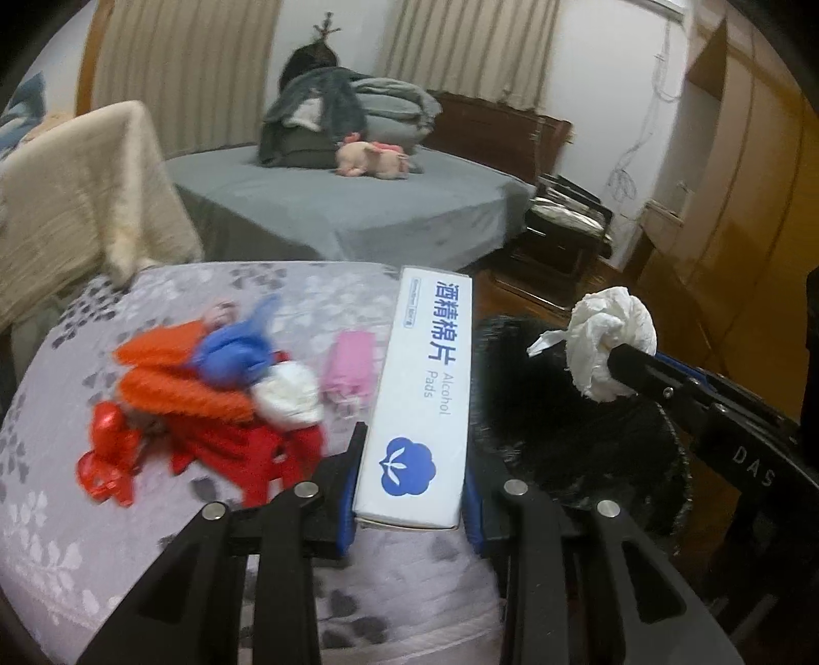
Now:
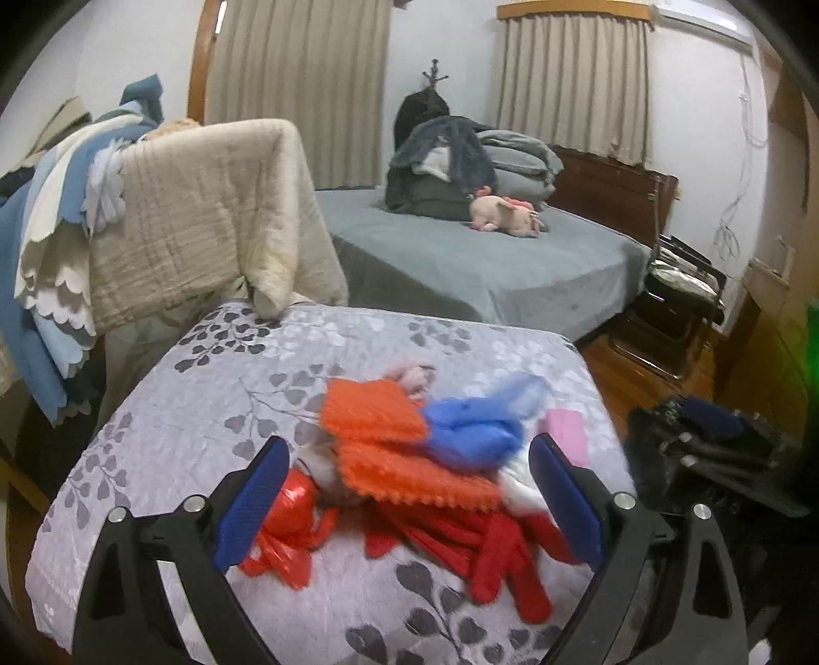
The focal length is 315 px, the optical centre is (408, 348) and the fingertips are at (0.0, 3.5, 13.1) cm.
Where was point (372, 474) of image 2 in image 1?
[142, 393]
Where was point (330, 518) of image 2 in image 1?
[132, 439]
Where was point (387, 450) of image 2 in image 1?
[163, 375]
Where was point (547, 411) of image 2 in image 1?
[342, 334]
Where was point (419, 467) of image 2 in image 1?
[184, 386]
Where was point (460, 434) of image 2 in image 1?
[214, 353]
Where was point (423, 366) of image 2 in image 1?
[224, 304]
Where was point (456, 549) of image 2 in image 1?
[231, 461]
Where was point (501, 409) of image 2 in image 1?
[245, 328]
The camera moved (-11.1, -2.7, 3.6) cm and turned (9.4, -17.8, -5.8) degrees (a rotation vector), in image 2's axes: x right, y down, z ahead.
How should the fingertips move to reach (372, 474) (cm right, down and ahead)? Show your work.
Match in image 1: (142, 393)
Lens distortion: too large to triangulate
Estimated depth ≈ 15.7 cm
Right of the camera ≈ -1.9 cm
Down from the camera ≈ 6.7 cm
From the fingertips = (right, down, depth) - fingertips = (-1.9, 6.7, 15.7) - (0.0, 3.5, 13.1) = (-1.9, 3.2, 2.6) cm
Between the fingers? no
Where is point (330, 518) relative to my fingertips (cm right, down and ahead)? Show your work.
Match in image 1: (132, 439)
Lens distortion: too large to triangulate
Estimated depth ≈ 17.3 cm
Right of the camera ≈ -4.9 cm
Down from the camera ≈ 10.7 cm
From the fingertips = (right, down, depth) - fingertips = (-4.9, 10.7, 17.3) - (0.0, 3.5, 13.1) = (-4.9, 7.2, 4.2) cm
Between the fingers? no
